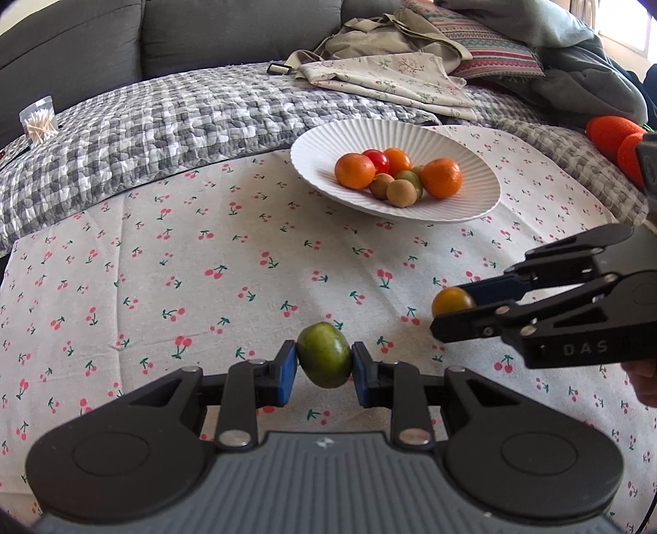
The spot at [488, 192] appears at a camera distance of 25.8 cm.
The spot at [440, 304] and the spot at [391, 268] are 6.3 cm apart.
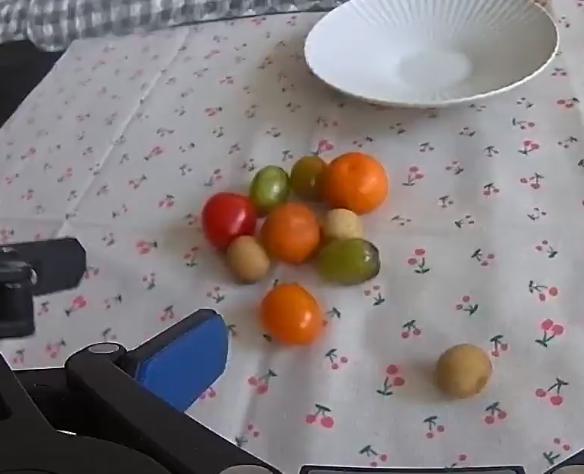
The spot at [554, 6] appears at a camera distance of 47.7 cm.
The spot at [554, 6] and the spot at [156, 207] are 41.1 cm apart.
